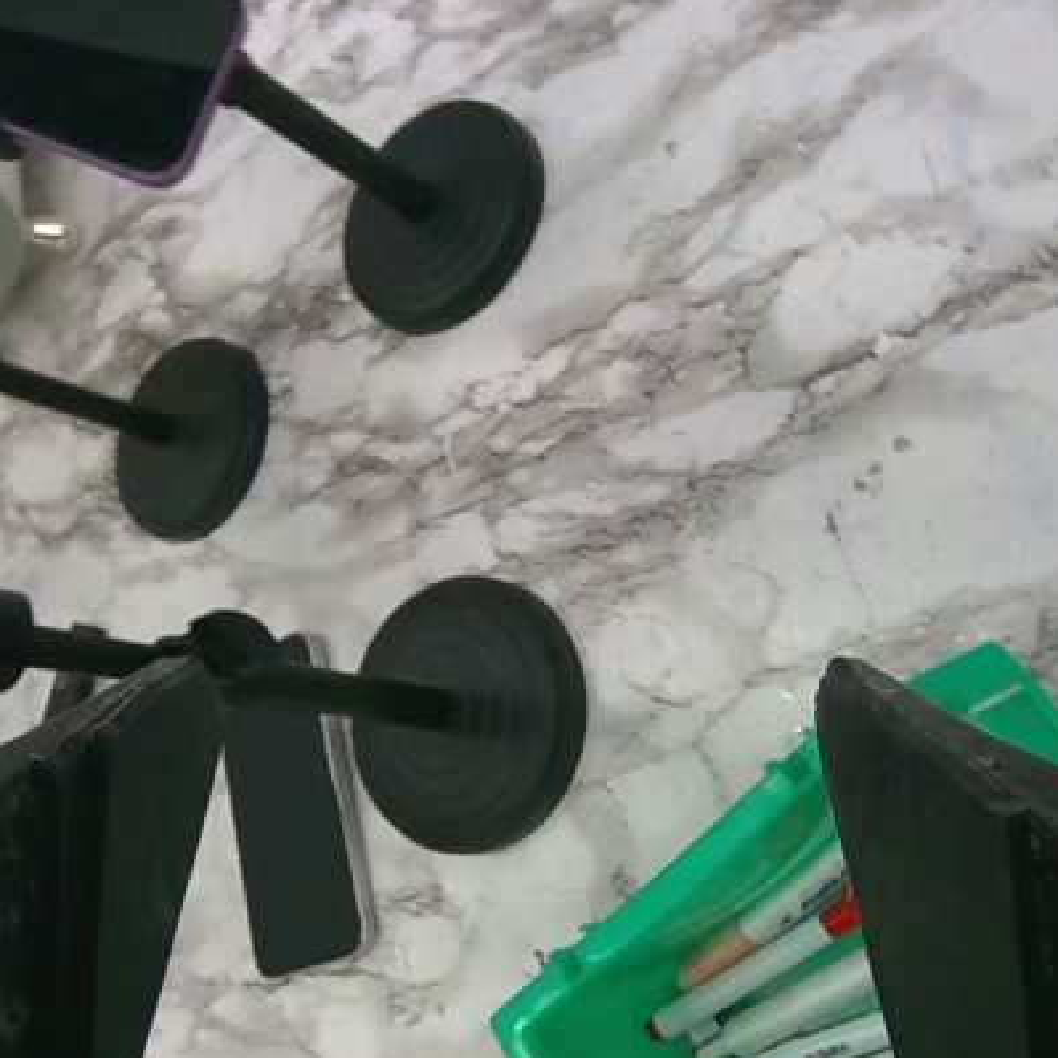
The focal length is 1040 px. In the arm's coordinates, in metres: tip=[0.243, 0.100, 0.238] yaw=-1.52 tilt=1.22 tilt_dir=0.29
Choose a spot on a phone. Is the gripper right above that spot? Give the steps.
Phone: pixel (287, 759)
Spot straight below the gripper: (932, 769)
Offset right in the image ≈ -0.282 m
Offset up in the image ≈ 0.018 m
Image right, in the arm's axes = (cos(yaw), sin(yaw)) = (cos(-1.52), sin(-1.52)) = (0.051, -0.999)
Image up, in the arm's axes = (-sin(yaw), cos(yaw)) = (0.999, 0.051)
Move = offset right * image right + offset up * image up = -0.282 * (0.051, -0.999) + 0.018 * (0.999, 0.051) = (0.004, 0.283) m
New position = tip + move = (0.243, 0.100) + (0.004, 0.283) = (0.247, 0.383) m
Distance to move = sqrt(0.004^2 + 0.283^2) = 0.283 m
Lined up (within 0.02 m)? 0.283 >= 0.02, so no
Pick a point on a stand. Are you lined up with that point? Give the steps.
Stand: pixel (446, 210)
Spot straight below the gripper: (932, 769)
Offset right in the image ≈ -0.180 m
Offset up in the image ≈ 0.256 m
Image right, in the arm's axes = (cos(yaw), sin(yaw)) = (cos(-1.52), sin(-1.52)) = (0.051, -0.999)
Image up, in the arm's axes = (-sin(yaw), cos(yaw)) = (0.999, 0.051)
Move = offset right * image right + offset up * image up = -0.180 * (0.051, -0.999) + 0.256 * (0.999, 0.051) = (0.247, 0.193) m
New position = tip + move = (0.243, 0.100) + (0.247, 0.193) = (0.490, 0.293) m
Distance to move = sqrt(0.247^2 + 0.193^2) = 0.313 m
Lined up (within 0.02 m)? 0.313 >= 0.02, so no
